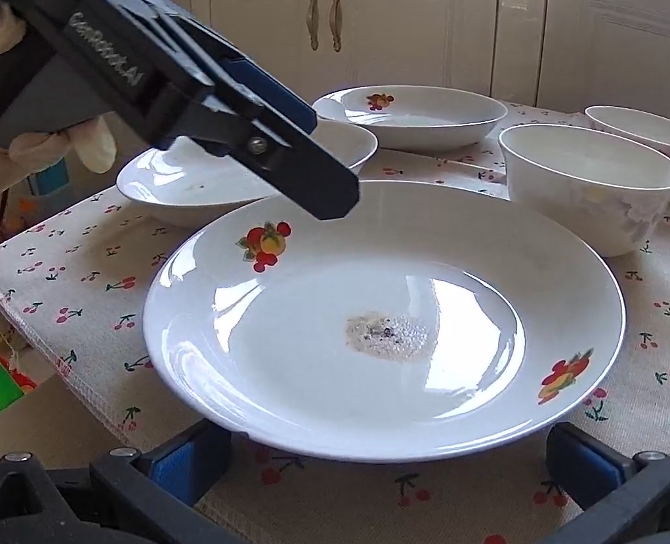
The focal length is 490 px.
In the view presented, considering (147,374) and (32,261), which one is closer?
(147,374)

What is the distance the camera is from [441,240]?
0.777ft

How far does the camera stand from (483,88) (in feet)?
2.69

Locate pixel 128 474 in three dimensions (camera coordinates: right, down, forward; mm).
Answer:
(-39, 36, 79)

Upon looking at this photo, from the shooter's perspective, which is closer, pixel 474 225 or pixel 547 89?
pixel 474 225

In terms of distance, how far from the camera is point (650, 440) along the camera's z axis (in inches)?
5.36

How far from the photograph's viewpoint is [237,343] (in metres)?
0.19

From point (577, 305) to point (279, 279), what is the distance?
0.436 ft

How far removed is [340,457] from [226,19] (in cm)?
123.3

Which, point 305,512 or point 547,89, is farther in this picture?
point 547,89

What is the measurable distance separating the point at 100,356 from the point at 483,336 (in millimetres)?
162

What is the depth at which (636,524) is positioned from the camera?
59mm

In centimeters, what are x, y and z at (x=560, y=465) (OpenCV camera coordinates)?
(5.7, 4.9, 10.8)

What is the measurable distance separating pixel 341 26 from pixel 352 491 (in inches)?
38.70

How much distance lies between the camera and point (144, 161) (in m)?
0.34

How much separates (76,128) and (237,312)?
105 mm

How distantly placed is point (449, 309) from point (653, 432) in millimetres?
98

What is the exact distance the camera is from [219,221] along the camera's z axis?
226 millimetres

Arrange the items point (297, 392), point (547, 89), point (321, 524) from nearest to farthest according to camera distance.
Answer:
point (321, 524) < point (297, 392) < point (547, 89)

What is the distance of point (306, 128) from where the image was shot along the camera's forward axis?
246mm

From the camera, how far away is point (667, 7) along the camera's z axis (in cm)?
55.3

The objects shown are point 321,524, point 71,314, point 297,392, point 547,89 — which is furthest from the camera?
point 547,89

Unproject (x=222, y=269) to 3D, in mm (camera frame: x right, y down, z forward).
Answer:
(-51, -2, 215)
